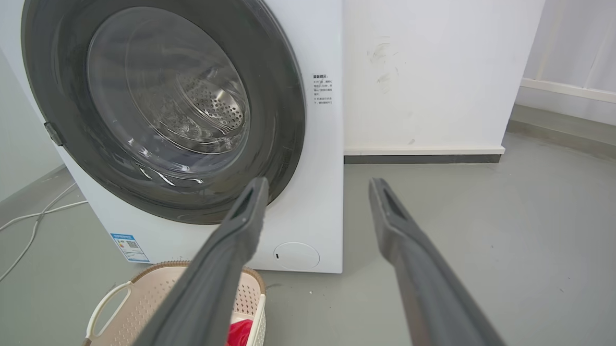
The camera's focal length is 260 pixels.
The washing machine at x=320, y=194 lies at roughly 20.7 inches from the camera.
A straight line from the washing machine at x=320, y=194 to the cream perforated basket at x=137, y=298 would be 17.8 inches long.
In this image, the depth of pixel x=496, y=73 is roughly 35.7 inches.
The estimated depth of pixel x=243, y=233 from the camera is 3.4 inches.
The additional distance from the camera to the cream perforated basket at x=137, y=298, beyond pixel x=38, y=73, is 5.1 inches.
